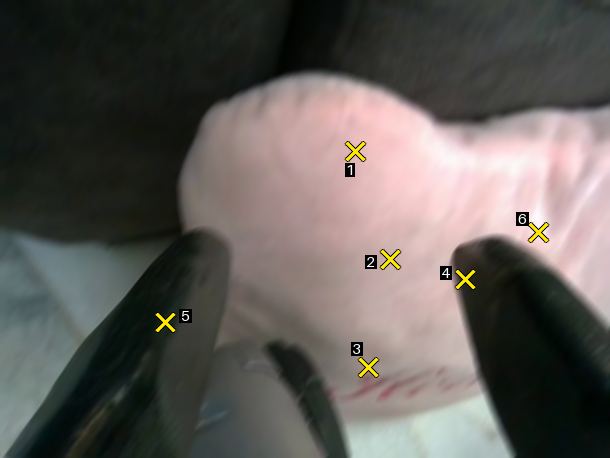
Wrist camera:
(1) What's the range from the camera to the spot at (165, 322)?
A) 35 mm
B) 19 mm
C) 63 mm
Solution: C
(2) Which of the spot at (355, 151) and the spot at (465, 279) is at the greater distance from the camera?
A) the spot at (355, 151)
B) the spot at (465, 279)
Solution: A
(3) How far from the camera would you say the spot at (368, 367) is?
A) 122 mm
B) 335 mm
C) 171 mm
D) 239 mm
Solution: D
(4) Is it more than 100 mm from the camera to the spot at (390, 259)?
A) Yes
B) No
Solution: A
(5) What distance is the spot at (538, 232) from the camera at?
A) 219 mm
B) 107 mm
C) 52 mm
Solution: A
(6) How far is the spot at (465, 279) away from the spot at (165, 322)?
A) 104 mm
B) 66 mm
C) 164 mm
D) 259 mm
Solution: B
